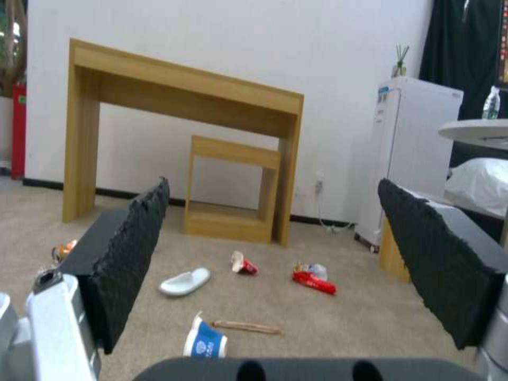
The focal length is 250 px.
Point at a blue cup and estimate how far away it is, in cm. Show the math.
Position in the image: (205, 344)
Edge pixels: (188, 333), (227, 338)
Apparent span = sqrt((227 - 188)**2 + (338 - 333)**2) = 39 px
Real span ~ 11.5 cm
Distance = focal length * real span / apparent span = 250 * 11.5 / 39 = 73.7 cm
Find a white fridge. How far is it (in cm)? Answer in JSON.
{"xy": [408, 154], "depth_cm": 182.5}
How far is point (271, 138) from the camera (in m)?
2.243
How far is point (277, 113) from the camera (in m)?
1.898
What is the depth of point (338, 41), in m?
2.226
